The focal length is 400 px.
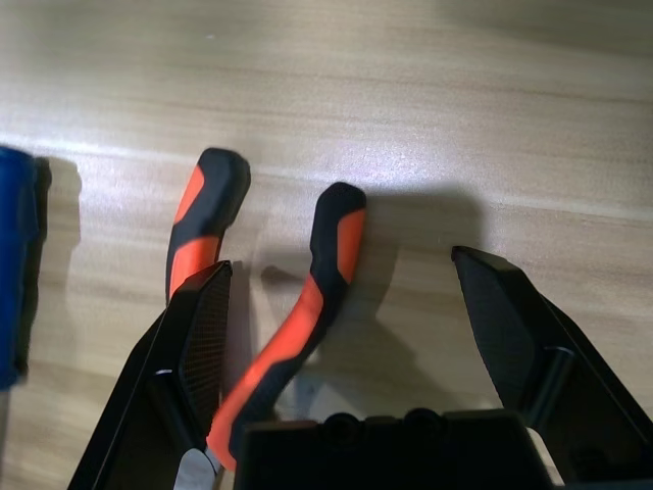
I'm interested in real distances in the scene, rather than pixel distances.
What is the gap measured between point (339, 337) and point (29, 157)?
128 mm

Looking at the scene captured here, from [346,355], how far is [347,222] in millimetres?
47

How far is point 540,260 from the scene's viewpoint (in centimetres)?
12.7

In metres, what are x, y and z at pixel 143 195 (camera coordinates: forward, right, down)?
(0.147, -0.065, -0.018)

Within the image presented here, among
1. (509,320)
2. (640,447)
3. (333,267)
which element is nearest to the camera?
(640,447)

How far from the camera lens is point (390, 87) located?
13.5cm

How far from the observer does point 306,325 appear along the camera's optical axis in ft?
0.411

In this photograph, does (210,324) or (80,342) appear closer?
(210,324)

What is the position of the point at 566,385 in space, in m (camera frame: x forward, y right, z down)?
(0.079, 0.049, 0.028)

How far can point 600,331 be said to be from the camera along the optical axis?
124 mm

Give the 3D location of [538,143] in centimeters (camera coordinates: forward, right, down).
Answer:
(12.8, 7.0, -3.3)

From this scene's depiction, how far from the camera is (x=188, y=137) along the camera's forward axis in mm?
144

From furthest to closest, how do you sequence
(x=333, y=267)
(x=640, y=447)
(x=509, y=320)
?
1. (x=333, y=267)
2. (x=509, y=320)
3. (x=640, y=447)

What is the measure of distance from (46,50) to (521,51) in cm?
17.0

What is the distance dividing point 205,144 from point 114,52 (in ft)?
0.160

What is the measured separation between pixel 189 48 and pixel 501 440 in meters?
0.149

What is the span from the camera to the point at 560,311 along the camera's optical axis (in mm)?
88

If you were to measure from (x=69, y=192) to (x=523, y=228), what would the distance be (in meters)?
0.163

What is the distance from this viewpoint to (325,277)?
4.87 inches

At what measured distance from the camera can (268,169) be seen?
14.1 centimetres

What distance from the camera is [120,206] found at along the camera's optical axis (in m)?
0.148

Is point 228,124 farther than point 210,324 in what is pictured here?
Yes
